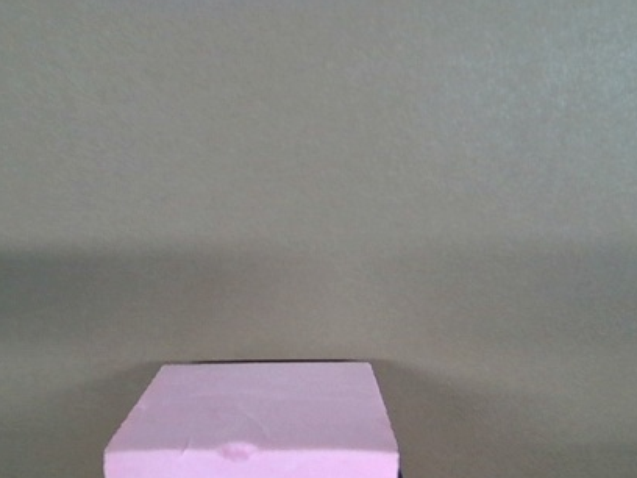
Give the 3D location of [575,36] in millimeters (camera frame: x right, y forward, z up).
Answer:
(74, 178, 58)

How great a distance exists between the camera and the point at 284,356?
0.620 ft

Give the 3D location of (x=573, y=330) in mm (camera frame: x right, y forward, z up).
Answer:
(78, 186, -28)

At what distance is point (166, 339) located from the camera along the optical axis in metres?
0.189

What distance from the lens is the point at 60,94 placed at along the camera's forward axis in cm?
18.3

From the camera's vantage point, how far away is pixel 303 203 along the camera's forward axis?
0.605 feet

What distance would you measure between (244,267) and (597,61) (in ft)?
0.393

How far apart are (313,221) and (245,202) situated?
0.84 inches

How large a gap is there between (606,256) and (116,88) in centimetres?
15.6

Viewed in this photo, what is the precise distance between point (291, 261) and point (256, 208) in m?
0.019

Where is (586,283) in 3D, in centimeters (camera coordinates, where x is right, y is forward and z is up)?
(8.1, 18.5, -1.4)

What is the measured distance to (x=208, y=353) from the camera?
0.189 meters

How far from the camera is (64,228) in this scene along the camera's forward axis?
7.35 inches

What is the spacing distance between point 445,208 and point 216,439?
0.099 metres

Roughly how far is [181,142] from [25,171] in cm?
5.0

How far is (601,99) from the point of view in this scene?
0.180 m

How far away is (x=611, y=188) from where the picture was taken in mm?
182

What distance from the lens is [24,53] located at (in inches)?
7.16
